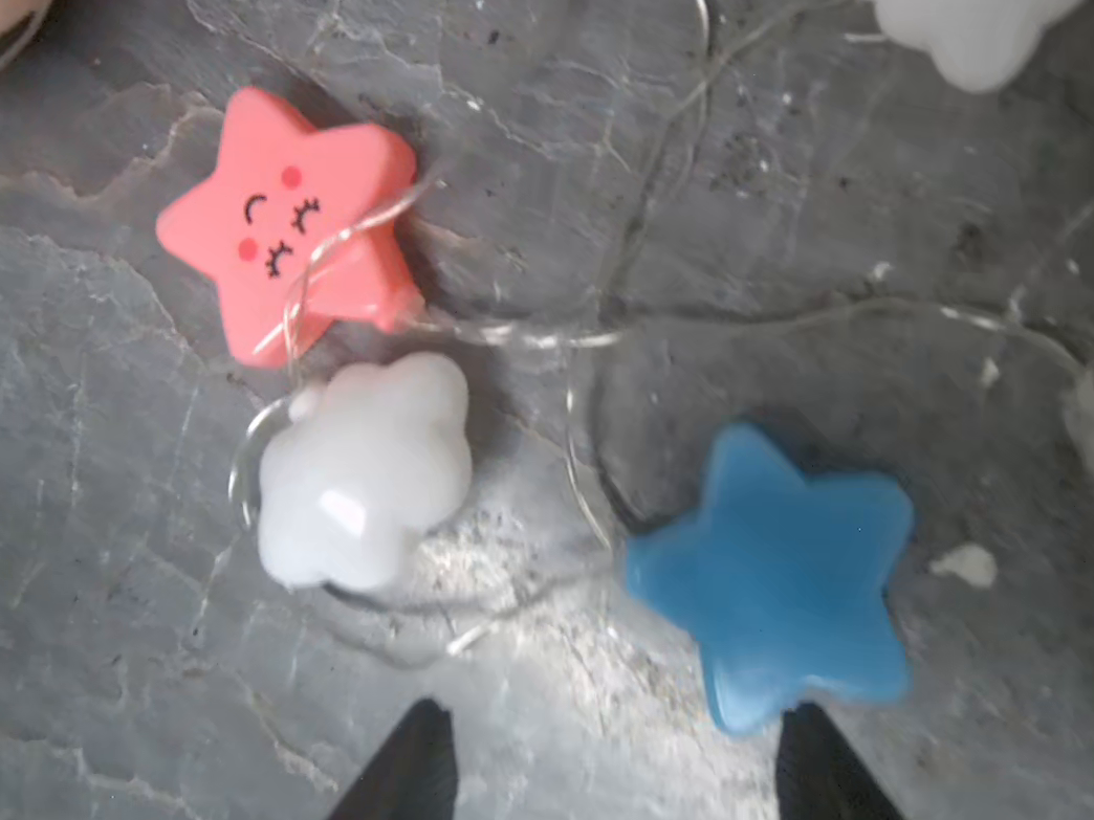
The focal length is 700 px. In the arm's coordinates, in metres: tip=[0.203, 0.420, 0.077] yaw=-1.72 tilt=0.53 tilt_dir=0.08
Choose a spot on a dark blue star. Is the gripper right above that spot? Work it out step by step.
Dark blue star: pixel (778, 585)
Where the gripper would land: (662, 612)
Offset right in the picture ≈ 0.023 m
Offset up in the picture ≈ 0.007 m
Picture right, in the arm's axes = (cos(yaw), sin(yaw)) = (cos(-1.72), sin(-1.72)) = (-0.149, -0.989)
Picture up, in the arm's axes = (-sin(yaw), cos(yaw)) = (0.989, -0.149)
Move = offset right · picture right + offset up · picture up = 0.023 · (-0.149, -0.989) + 0.007 · (0.989, -0.149) = (0.003, -0.024) m
Goal = tip + move = (0.203, 0.420) + (0.003, -0.024) = (0.206, 0.396) m
Distance to move = √(0.003² + (-0.024)²) = 0.024 m
Lined up (within 0.02 m)? 0.024 ≥ 0.02, so no
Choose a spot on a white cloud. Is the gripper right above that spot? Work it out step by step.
White cloud: pixel (363, 471)
Where the gripper would land: (662, 612)
Offset right in the picture ≈ -0.059 m
Offset up in the picture ≈ 0.027 m
Picture right, in the arm's axes = (cos(yaw), sin(yaw)) = (cos(-1.72), sin(-1.72)) = (-0.149, -0.989)
Picture up, in the arm's axes = (-sin(yaw), cos(yaw)) = (0.989, -0.149)
Move = offset right · picture right + offset up · picture up = -0.059 · (-0.149, -0.989) + 0.027 · (0.989, -0.149) = (0.035, 0.054) m
Goal = tip + move = (0.203, 0.420) + (0.035, 0.054) = (0.238, 0.474) m
Distance to move = √(0.035² + 0.054²) = 0.064 m
Lined up (within 0.02 m)? 0.064 ≥ 0.02, so no
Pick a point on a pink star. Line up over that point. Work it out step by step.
Pink star: pixel (294, 226)
Where the gripper would land: (662, 612)
Offset right in the picture ≈ -0.079 m
Offset up in the picture ≈ 0.074 m
Picture right, in the arm's axes = (cos(yaw), sin(yaw)) = (cos(-1.72), sin(-1.72)) = (-0.149, -0.989)
Picture up, in the arm's axes = (-sin(yaw), cos(yaw)) = (0.989, -0.149)
Move = offset right · picture right + offset up · picture up = -0.079 · (-0.149, -0.989) + 0.074 · (0.989, -0.149) = (0.085, 0.067) m
Goal = tip + move = (0.203, 0.420) + (0.085, 0.067) = (0.288, 0.487) m
Distance to move = √(0.085² + 0.067²) = 0.108 m
Lined up before moving (within 0.02 m)? 0.108 ≥ 0.02, so no
